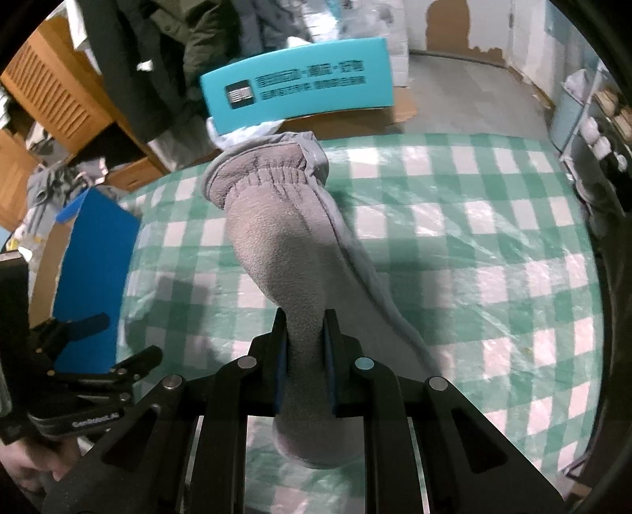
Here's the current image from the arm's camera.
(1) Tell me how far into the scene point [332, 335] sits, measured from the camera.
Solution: Depth: 3.7 in.
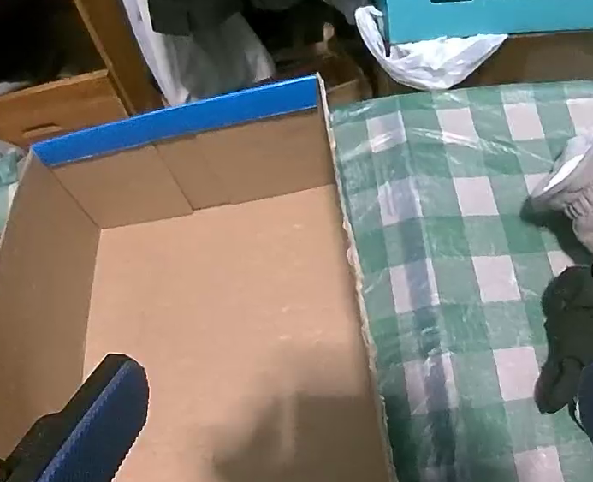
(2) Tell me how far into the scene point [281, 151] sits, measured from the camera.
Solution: Depth: 14.8 in.
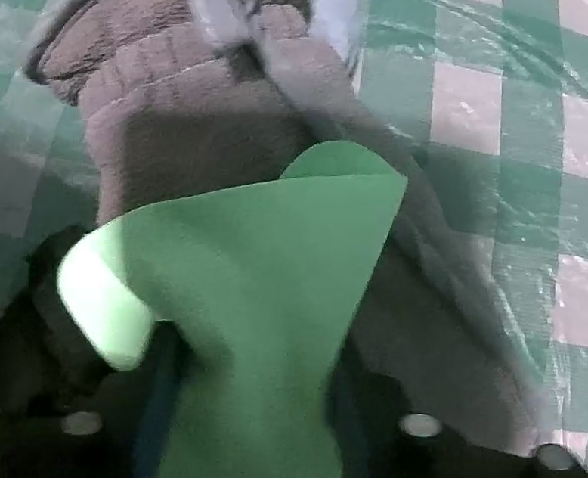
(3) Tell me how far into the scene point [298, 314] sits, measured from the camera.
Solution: Depth: 4.1 in.
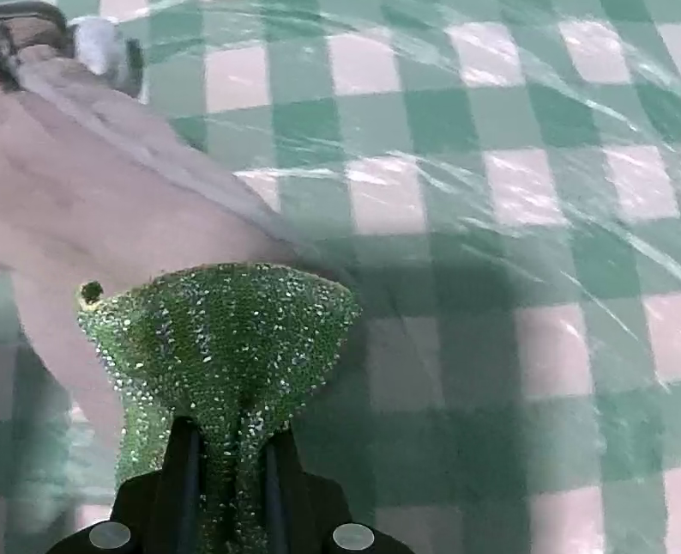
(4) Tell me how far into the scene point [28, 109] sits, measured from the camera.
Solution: Depth: 6.6 in.
